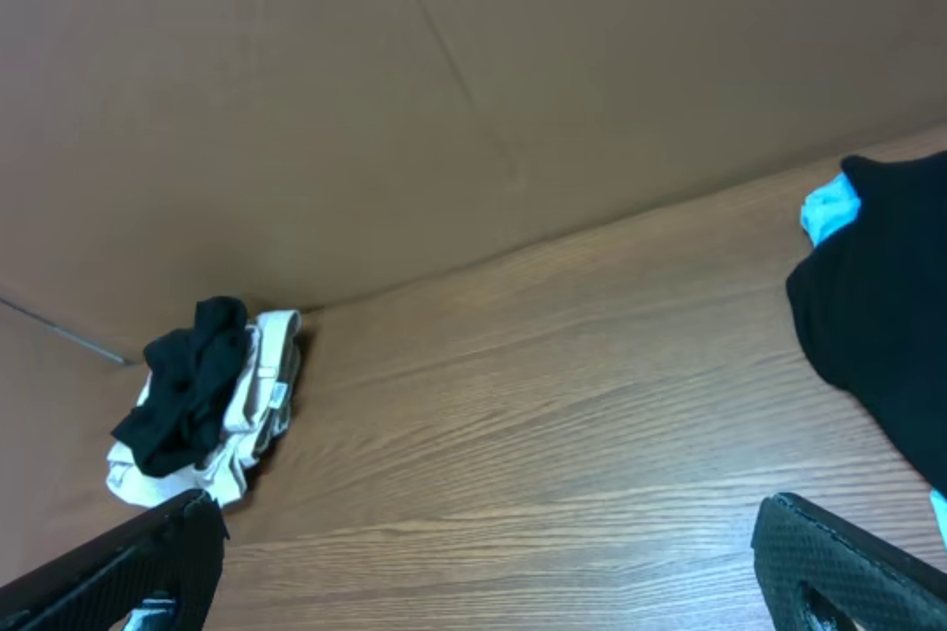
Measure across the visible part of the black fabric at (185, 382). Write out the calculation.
Real size ~ 25.6 cm
Endpoints: (150, 476), (218, 299)
Size in the image = sqrt((218 - 150)**2 + (476 - 299)**2) = 190 px
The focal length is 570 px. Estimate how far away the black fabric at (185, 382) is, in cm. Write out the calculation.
Distance from the camera = focal length * real size / size in the image = 570 * 25.6 / 190 = 76.8 cm
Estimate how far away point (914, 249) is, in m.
0.571
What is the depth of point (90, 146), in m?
0.661
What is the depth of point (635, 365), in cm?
66.6
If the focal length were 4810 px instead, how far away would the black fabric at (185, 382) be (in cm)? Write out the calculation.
Distance from the camera = focal length * real size / size in the image = 4810 * 25.6 / 190 = 648.1 cm
